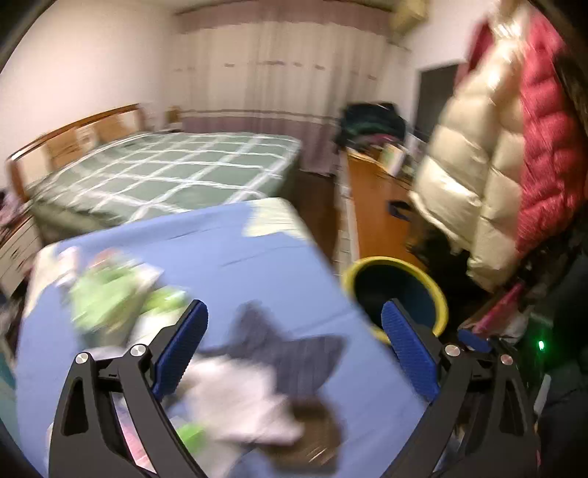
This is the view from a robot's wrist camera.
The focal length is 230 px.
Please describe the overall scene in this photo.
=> The photo shows a bedroom seen from above a blue-covered surface strewn with assorted crumpled items, with black and blue gripper fingers in the foreground. A bed with a green and white checked cover stands in the background near a curtained window. Puffer jackets hang on the right, beside a long wooden surface holding various belongings.
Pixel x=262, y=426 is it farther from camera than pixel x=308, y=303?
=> No.
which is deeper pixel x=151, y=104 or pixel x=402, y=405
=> Pixel x=151, y=104.
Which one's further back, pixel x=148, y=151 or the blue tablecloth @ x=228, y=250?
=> Pixel x=148, y=151.
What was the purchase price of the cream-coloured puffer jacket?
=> The photo cannot show its price.
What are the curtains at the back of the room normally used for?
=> Covering a window to block light and provide privacy.
